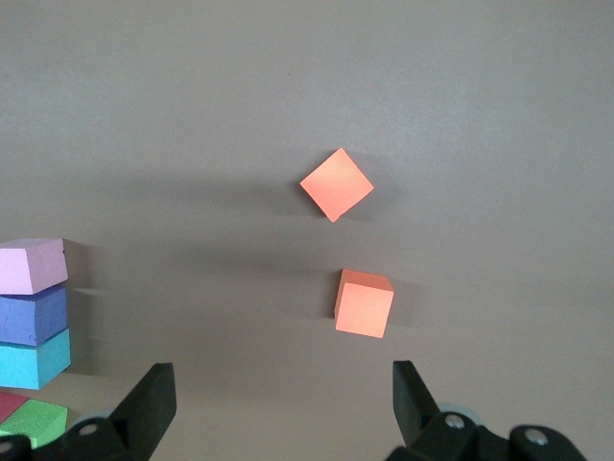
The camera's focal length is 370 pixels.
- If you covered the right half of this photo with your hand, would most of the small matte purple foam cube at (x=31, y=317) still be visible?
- yes
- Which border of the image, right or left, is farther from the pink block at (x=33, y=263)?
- right
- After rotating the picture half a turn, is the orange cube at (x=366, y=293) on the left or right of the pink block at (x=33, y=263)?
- left
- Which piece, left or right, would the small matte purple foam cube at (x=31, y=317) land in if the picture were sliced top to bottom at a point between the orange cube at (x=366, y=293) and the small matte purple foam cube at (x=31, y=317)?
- left
